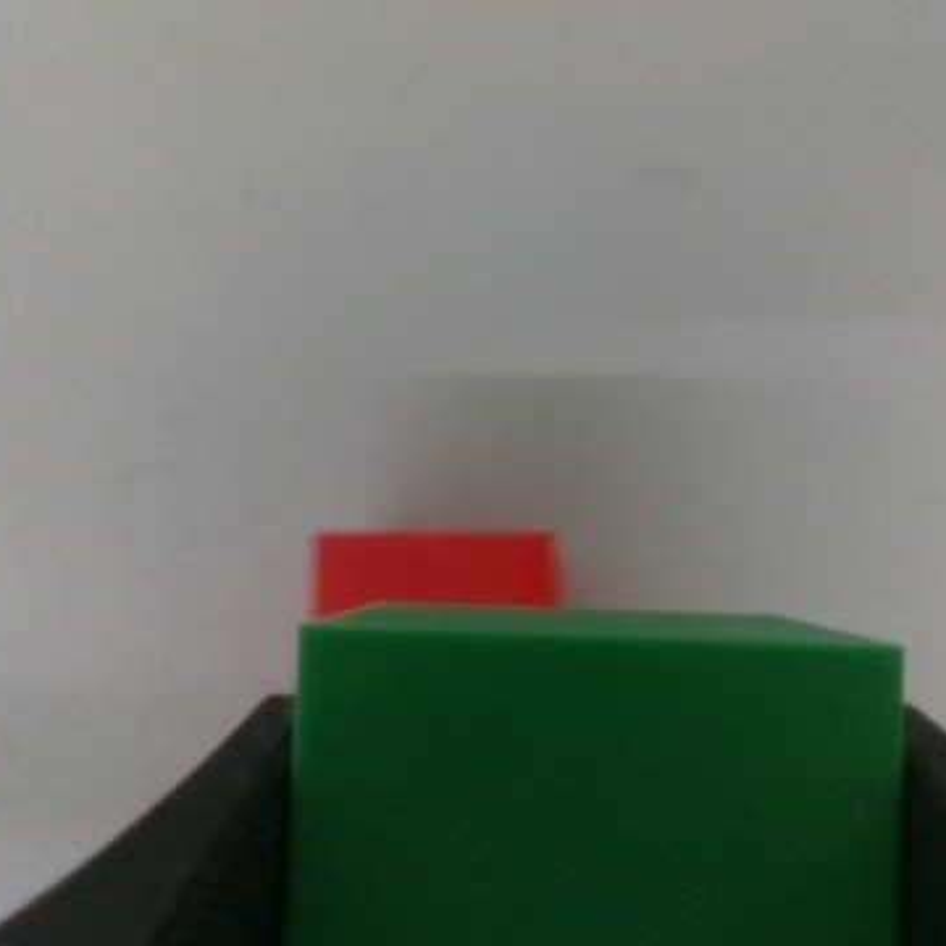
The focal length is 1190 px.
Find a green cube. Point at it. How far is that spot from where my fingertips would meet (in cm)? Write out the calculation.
Where the fingertips would meet: pixel (579, 787), depth ≈ 11.9 cm
Green cube: pixel (597, 776), depth ≈ 10.6 cm
Ahead = object depth - fingertip depth = 10.6 - 11.9 = -1.3 cm
Right of the fingertips ≈ 0.1 cm
Down from the fingertips ≈ -0.4 cm
Distance = √(ahead² + right² + down²) = √((-1.3)² + 0.1² + (-0.4)²) = 1.4 cm
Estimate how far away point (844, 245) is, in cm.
31.5
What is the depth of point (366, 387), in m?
0.305
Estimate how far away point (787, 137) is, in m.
0.319
